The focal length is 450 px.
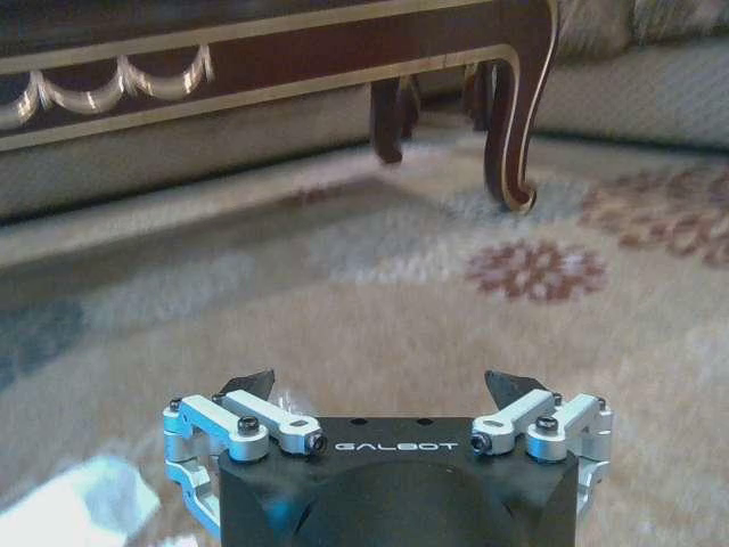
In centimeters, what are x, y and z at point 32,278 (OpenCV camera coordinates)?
(-78.5, 0.5, 106.5)

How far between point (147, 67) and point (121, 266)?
1.821 ft

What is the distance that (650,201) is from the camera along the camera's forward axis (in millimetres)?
866

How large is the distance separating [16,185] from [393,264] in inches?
60.73

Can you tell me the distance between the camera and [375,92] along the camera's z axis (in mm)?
1446

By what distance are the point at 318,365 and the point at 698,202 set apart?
30.64 inches

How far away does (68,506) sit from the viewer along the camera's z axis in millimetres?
356

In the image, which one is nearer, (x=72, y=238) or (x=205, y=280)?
(x=205, y=280)

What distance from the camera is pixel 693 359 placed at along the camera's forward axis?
0.460m

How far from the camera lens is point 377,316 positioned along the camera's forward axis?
2.123ft

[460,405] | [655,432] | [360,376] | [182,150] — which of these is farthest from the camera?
[182,150]

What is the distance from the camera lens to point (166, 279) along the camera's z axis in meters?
0.913

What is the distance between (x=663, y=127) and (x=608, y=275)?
70.3cm

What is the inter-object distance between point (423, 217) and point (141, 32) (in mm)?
625

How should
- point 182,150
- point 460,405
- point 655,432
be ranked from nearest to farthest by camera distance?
point 655,432 < point 460,405 < point 182,150

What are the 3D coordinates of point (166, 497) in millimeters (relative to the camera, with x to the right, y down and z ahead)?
(-178, 206, 412)

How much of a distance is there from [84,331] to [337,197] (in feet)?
2.363

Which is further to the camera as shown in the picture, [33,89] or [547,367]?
[33,89]

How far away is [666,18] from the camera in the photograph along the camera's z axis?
3.196ft

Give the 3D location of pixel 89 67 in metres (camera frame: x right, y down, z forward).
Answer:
(-0.367, -0.284, 0.603)

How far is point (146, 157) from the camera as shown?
5.547 ft

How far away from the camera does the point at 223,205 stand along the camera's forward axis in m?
1.411

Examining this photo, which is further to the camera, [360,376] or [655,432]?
[360,376]
